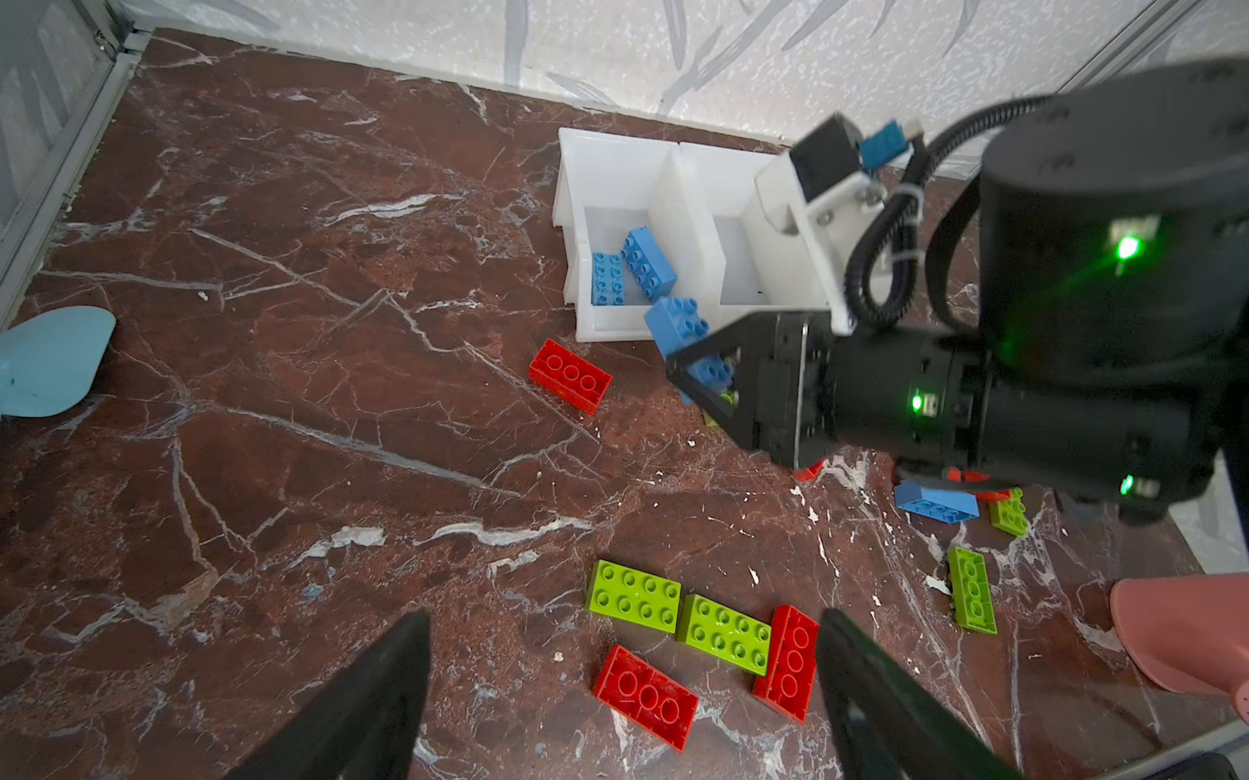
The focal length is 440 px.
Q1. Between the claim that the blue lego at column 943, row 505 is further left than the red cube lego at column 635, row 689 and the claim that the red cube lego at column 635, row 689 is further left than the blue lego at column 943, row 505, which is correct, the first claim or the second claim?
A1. the second claim

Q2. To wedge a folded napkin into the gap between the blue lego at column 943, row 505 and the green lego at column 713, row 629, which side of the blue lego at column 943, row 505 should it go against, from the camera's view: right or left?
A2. left

